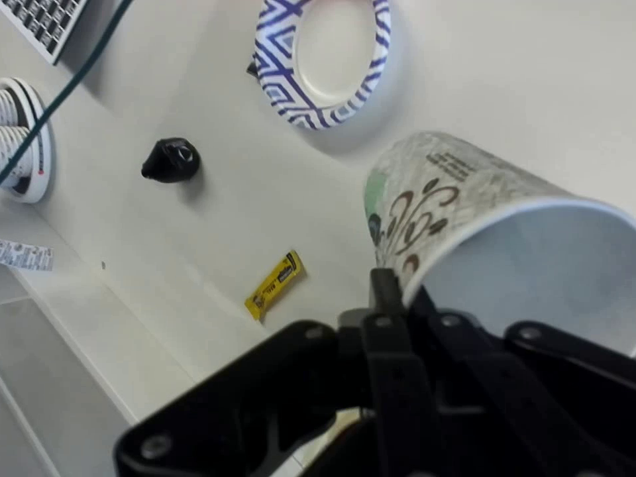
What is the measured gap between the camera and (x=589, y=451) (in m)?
0.076

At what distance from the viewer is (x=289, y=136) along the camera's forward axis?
0.533 meters

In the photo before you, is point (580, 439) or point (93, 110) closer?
point (580, 439)

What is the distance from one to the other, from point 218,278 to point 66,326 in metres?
0.287

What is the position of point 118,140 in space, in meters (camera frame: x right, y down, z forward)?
(-0.313, -0.155, 0.759)

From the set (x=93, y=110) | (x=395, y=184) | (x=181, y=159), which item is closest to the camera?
(x=395, y=184)

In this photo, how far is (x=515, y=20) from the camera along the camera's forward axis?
0.372 meters

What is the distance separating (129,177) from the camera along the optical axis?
75.6 centimetres

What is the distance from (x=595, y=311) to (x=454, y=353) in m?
0.099

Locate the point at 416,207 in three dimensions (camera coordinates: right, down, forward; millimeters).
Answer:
(34, -11, 171)

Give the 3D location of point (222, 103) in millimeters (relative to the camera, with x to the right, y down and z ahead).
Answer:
(-117, -166, 594)

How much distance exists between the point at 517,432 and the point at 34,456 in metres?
0.640

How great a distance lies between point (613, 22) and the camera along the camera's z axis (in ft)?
1.094

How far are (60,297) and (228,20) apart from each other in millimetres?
530

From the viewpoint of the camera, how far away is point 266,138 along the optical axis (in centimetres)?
55.6

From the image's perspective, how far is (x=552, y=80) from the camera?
0.363 metres

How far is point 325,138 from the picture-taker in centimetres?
50.4

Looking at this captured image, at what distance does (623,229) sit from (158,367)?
0.692 m

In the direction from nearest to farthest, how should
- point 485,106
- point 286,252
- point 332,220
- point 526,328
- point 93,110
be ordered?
point 526,328, point 485,106, point 332,220, point 286,252, point 93,110

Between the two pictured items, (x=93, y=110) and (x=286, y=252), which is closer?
(x=286, y=252)

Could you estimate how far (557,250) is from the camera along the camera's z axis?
192 millimetres

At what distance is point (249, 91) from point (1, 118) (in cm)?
65.7
